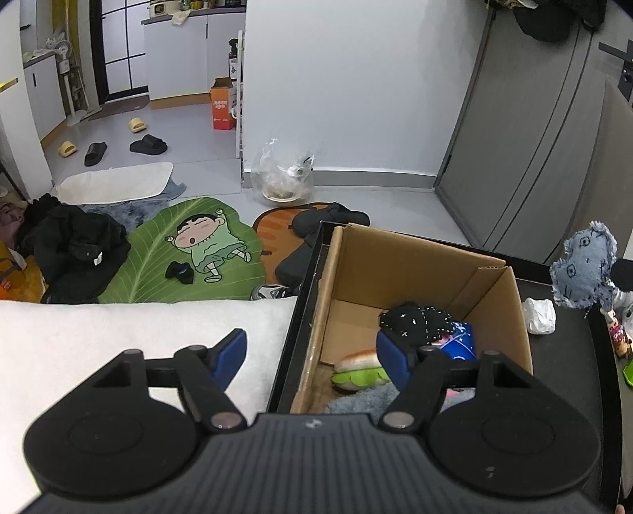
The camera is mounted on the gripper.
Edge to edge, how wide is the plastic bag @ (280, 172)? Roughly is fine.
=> 244 millimeters
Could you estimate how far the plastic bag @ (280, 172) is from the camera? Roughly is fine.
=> 1018 millimeters
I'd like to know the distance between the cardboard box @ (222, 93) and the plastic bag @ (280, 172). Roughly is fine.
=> 780 millimeters
